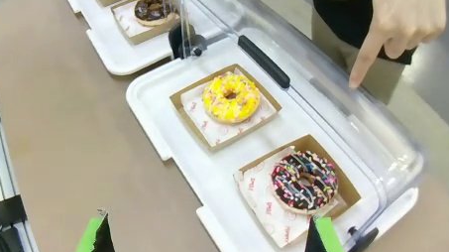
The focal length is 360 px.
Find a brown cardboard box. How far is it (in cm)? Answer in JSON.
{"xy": [175, 98], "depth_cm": 60.9}
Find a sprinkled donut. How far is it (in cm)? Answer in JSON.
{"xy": [303, 178], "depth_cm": 50.1}
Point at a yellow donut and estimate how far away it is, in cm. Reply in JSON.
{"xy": [230, 96], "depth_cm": 60.4}
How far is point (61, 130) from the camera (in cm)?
62.9
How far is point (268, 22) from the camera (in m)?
0.474
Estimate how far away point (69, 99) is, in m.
0.671
